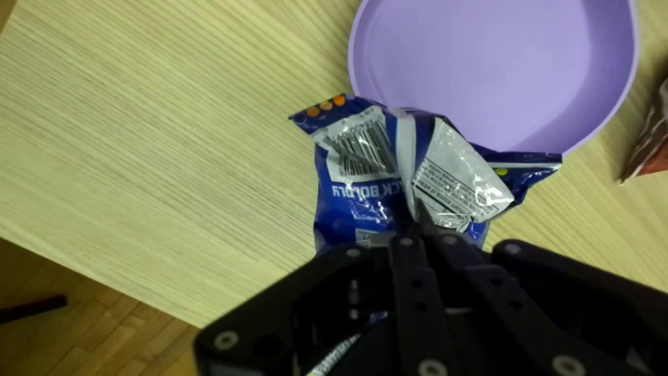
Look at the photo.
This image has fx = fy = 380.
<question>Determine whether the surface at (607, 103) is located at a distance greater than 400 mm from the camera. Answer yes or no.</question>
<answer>No</answer>
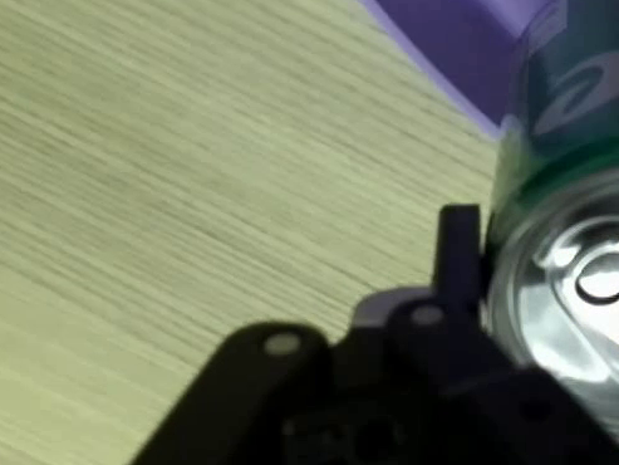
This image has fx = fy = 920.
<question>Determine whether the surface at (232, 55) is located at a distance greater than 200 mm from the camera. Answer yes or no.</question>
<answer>Yes</answer>
